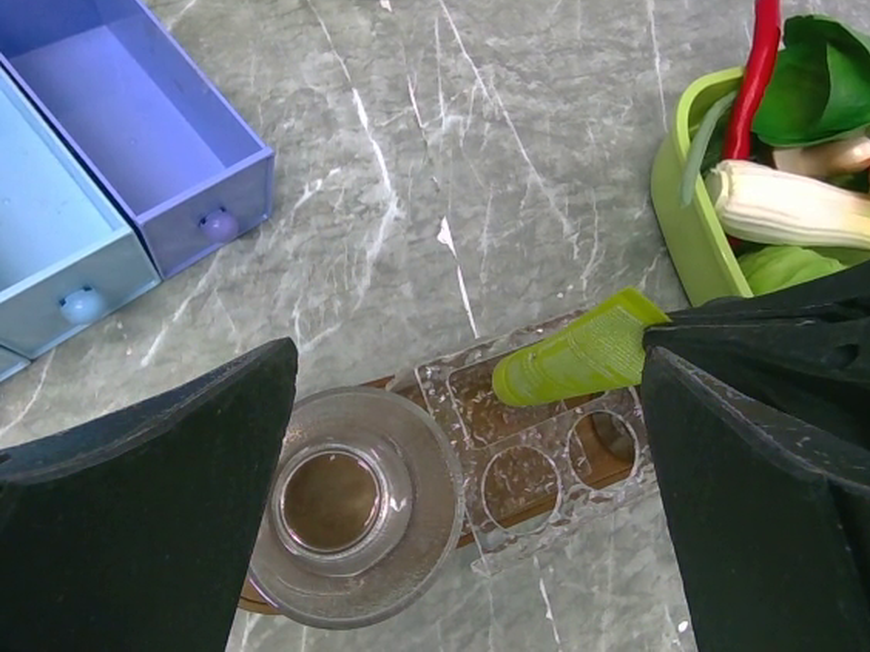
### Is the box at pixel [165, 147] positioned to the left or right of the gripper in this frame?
left

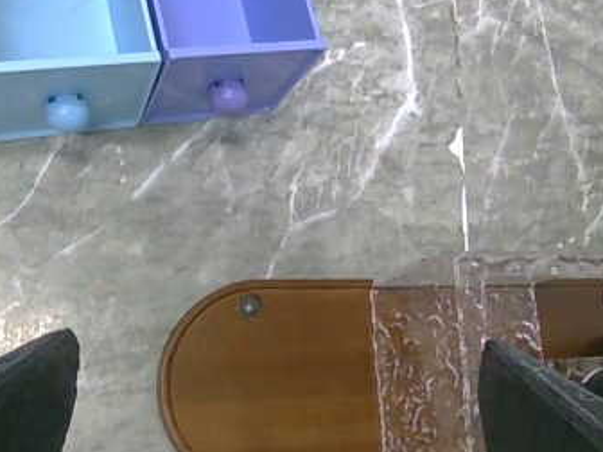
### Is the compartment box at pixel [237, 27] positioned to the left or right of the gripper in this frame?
left

